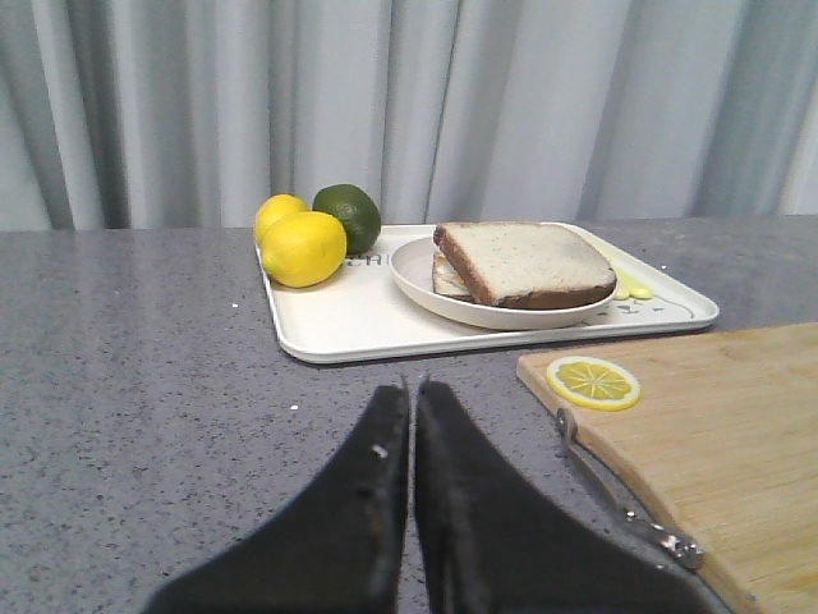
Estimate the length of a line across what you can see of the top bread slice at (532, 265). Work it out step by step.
Real size ≈ 13.7 cm
Edge pixels: (451, 265), (609, 265)
Apparent size = 609 − 451 = 158 px
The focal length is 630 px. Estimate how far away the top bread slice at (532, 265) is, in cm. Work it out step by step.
Depth = focal length × real size / apparent size = 630 × 13.7 / 158 = 54.6 cm
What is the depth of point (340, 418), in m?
0.38
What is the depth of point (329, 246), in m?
0.53
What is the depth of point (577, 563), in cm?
6.2
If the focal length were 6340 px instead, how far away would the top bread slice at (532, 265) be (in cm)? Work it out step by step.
Depth = focal length × real size / apparent size = 6340 × 13.7 / 158 = 549.7 cm
